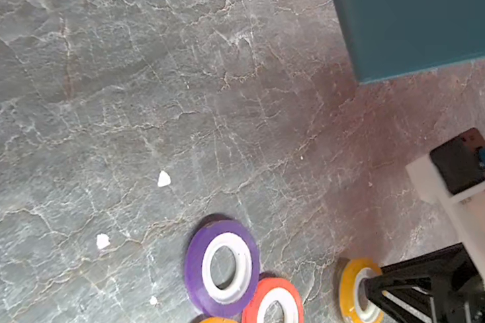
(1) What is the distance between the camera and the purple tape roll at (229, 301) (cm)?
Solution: I'd say 27.5 cm.
